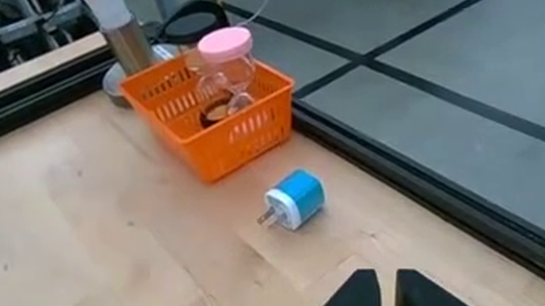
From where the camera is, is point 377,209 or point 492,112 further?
point 492,112

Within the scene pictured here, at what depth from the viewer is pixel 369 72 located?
88.07 inches

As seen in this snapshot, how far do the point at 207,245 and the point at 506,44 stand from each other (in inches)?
83.45

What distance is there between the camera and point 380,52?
92.35 inches

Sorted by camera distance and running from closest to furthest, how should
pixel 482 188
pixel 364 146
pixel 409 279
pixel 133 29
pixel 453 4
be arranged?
pixel 409 279, pixel 364 146, pixel 133 29, pixel 482 188, pixel 453 4

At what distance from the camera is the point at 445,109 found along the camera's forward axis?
1899mm

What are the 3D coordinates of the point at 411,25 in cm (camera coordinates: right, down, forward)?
(66.9, -60.7, 249.7)

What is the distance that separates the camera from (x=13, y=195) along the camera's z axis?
517 mm

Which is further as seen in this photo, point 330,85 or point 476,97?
point 330,85

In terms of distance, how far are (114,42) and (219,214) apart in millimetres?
264

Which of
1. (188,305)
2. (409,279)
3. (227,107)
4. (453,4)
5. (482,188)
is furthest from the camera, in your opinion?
(453,4)

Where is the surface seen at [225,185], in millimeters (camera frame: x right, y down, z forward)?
(-38, 28, 454)

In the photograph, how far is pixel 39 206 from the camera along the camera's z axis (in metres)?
0.49

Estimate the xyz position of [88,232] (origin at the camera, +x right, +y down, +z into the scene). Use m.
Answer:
(-0.150, 0.066, 0.447)

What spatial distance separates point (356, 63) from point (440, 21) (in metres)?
0.51

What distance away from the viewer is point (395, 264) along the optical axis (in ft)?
1.12

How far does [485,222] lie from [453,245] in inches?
1.07

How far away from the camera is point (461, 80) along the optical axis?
2022 mm

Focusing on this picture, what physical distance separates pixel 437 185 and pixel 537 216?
1210mm

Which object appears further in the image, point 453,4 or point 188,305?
point 453,4

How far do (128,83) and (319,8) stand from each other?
2.50 metres

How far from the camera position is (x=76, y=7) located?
2127 mm

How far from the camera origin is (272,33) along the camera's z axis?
2777 mm
